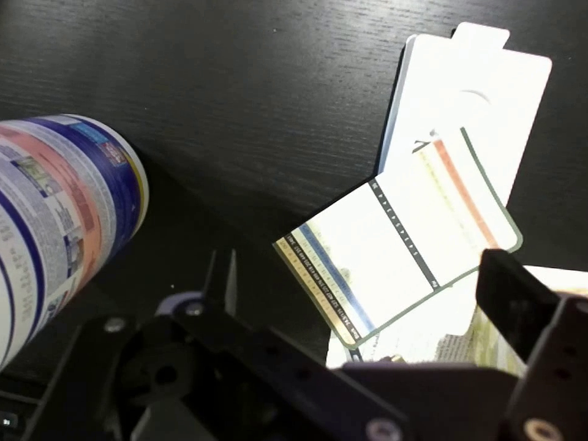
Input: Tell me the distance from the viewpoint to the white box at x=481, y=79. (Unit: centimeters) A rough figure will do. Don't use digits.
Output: thirty-one centimetres
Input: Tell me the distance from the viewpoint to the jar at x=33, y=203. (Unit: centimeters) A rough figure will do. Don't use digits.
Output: eighteen centimetres
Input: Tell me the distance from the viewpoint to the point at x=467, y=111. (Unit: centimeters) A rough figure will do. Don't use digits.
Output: thirty-one centimetres
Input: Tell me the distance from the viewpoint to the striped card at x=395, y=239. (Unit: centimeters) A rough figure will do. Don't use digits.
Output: thirty-three centimetres
